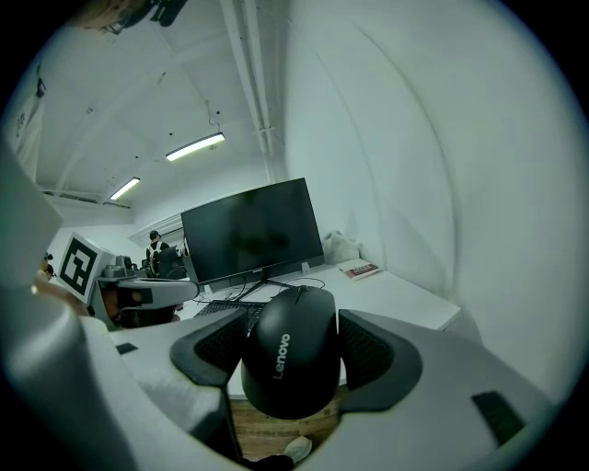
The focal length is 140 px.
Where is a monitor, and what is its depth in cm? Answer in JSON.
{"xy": [260, 229], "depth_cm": 57.6}
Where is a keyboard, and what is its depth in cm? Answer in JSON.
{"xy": [254, 308], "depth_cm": 43.2}
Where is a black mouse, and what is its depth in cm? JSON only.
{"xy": [291, 355], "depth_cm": 7.1}
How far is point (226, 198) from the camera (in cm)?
55.2
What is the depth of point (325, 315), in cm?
9.8
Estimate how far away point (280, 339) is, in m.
0.079
